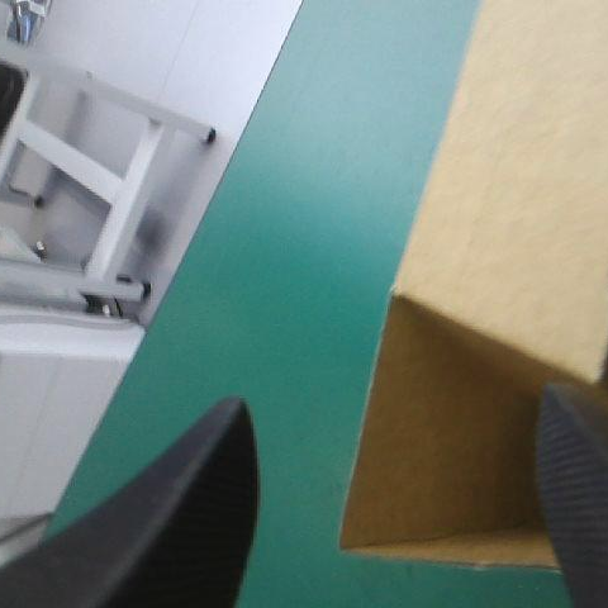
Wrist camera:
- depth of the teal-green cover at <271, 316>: 20.8 inches.
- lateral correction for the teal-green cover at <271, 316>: Left.
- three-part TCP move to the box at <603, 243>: Right: 3.0 inches, up: 0.1 inches and forward: 4.4 inches.
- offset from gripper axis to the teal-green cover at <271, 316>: Left: 3.7 inches and down: 5.9 inches.
